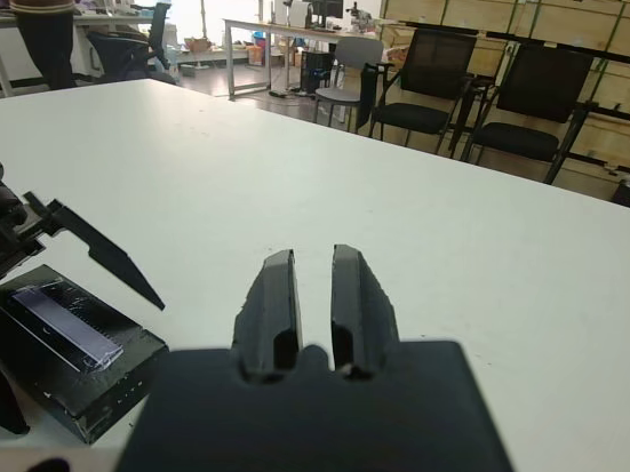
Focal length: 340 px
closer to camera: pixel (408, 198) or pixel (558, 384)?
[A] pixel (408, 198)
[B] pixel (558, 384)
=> B
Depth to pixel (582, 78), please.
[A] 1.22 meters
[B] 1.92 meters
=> B
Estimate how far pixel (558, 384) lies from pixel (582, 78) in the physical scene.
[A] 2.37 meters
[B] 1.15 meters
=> A
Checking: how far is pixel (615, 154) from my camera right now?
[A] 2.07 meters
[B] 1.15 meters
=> A
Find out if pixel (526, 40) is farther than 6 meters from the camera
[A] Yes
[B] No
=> B
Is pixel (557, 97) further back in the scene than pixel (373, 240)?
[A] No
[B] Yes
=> B
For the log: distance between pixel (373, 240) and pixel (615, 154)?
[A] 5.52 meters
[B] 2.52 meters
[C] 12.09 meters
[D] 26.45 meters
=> B
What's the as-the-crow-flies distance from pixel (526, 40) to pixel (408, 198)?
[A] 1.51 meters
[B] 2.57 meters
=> B
